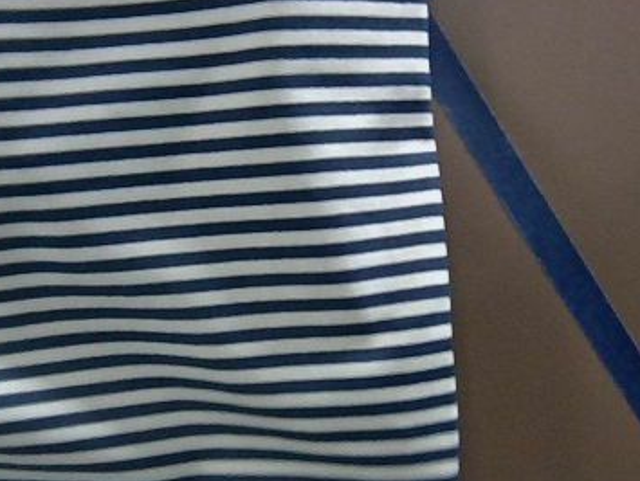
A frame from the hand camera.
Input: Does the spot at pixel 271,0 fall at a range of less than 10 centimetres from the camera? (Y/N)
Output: N.
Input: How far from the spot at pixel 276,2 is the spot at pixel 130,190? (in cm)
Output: 5.7 centimetres.
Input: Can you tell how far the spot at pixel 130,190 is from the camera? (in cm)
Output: 20.4 centimetres.
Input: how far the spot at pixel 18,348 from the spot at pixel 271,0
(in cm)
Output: 10.4 centimetres.
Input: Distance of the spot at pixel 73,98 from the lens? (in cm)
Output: 20.0 centimetres.
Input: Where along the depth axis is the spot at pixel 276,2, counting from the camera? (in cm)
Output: 20.0 centimetres.
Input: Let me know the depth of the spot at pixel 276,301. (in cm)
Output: 20.9 centimetres.
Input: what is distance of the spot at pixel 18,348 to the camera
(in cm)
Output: 20.9 centimetres.
